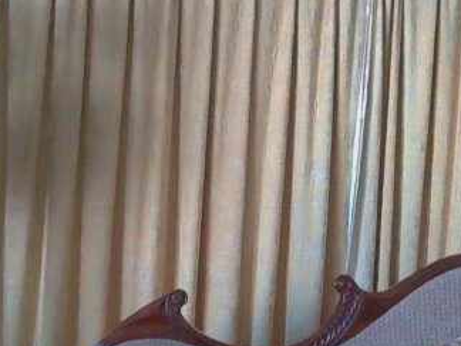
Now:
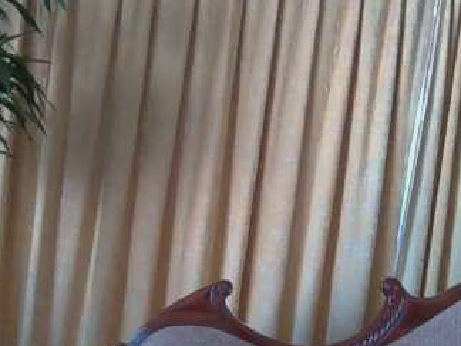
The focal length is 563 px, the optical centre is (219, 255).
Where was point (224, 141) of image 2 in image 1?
[168, 149]
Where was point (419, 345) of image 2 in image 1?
[375, 339]
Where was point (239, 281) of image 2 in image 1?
[194, 289]
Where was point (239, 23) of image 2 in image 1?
[176, 29]
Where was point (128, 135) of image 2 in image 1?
[70, 148]
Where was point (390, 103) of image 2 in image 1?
[331, 102]
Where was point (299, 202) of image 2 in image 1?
[248, 206]
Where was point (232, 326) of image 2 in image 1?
[189, 336]
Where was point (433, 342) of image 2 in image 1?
[389, 335]
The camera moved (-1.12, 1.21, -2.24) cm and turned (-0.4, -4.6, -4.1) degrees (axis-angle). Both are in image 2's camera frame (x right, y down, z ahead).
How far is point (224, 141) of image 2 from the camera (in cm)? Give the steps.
Same point in image 1: (168, 149)
Lens distortion: small
With the camera's turn undone = (168, 149) rotated by (0.4, 4.6, 4.1) degrees = (221, 144)
Disparity in x = 221 - 224 = -3 px, too small to triangulate
Estimated depth ≈ 240.9 cm
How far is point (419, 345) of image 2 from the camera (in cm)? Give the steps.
Same point in image 1: (375, 339)
Lens distortion: small
With the camera's turn undone = (375, 339) rotated by (0.4, 4.6, 4.1) degrees = (418, 350)
Disparity in y = 350 - 345 = 5 px, too small to triangulate
Estimated depth ≈ 183.6 cm
